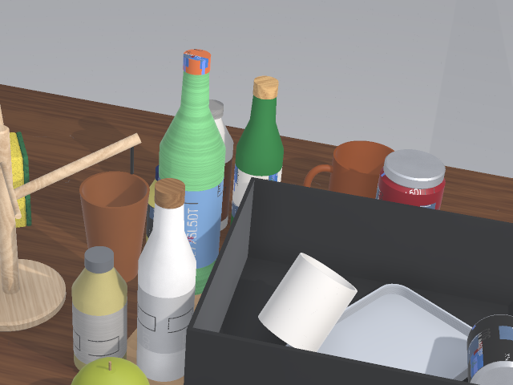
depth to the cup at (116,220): 1055 mm
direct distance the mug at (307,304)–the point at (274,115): 259 mm
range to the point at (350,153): 1334 mm
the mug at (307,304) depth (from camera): 1039 mm
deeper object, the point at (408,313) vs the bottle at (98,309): the point at (408,313)
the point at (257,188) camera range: 1189 mm
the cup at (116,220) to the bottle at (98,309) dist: 109 mm
